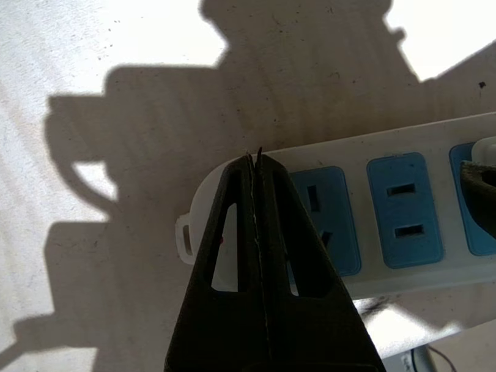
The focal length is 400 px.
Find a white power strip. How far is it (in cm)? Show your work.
Location: (430, 138)
Endpoints: (399, 128), (427, 287)
Size in the image = sqrt((427 - 399)^2 + (287 - 128)^2) = 161 px
True size: about 5.3 cm
Distance from the camera = focal length * true size / size in the image = 400 * 5.3 / 161 = 13.2 cm
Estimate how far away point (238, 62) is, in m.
0.15
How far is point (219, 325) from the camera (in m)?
0.07
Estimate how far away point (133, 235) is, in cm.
16.1
